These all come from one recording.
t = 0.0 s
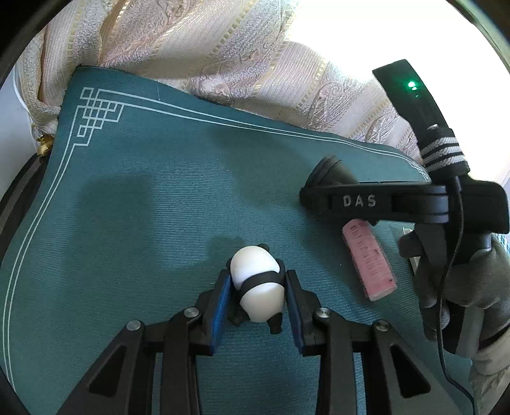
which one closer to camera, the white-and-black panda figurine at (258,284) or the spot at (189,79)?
The white-and-black panda figurine at (258,284).
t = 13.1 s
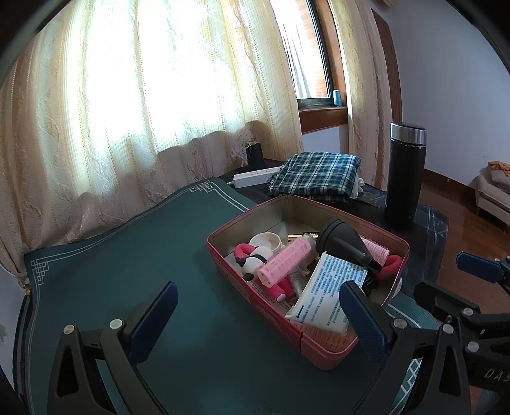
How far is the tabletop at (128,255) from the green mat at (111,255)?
~6.7 centimetres.
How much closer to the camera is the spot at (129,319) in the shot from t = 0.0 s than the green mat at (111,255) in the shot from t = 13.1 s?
29.9 centimetres.
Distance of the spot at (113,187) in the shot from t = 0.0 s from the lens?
~15.6 centimetres.
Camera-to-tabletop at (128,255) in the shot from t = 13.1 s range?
~38.5 centimetres.
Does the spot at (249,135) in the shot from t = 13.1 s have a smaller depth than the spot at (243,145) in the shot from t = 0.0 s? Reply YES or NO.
NO.
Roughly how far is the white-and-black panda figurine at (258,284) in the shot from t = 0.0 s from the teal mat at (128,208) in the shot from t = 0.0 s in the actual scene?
~13.2 centimetres.
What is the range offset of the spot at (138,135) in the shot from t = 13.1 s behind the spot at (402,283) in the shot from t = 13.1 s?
~22.2 centimetres.
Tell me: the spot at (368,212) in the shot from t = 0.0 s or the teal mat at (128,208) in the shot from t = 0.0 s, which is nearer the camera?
The spot at (368,212) in the shot from t = 0.0 s.
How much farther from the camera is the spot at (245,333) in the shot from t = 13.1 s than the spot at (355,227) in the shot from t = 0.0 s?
6.3 centimetres.
